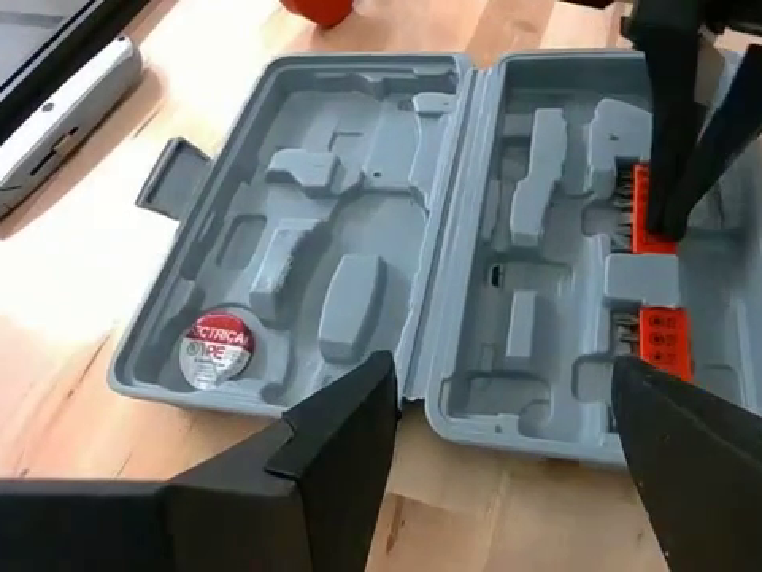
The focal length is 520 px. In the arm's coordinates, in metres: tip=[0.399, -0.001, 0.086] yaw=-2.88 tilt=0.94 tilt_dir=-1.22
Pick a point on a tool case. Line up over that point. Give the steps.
Tool case: at (469, 239)
Where the gripper would land: (519, 481)
Offset right in the picture: about -0.014 m
Offset up in the picture: about 0.097 m
Picture right, in the arm's axes = (cos(yaw), sin(yaw)) = (cos(-2.88), sin(-2.88)) = (-0.966, -0.259)
Picture up, in the arm's axes = (-sin(yaw), cos(yaw)) = (0.259, -0.966)
Move = offset right * picture right + offset up * picture up = -0.014 * (-0.966, -0.259) + 0.097 * (0.259, -0.966) = (0.039, -0.090) m
New position = tip + move = (0.399, -0.001) + (0.039, -0.090) = (0.438, -0.091) m
Distance to move = sqrt(0.039^2 + (-0.090)^2) = 0.098 m
Lined up before the move (within 0.02 m)? 0.098 >= 0.02, so no
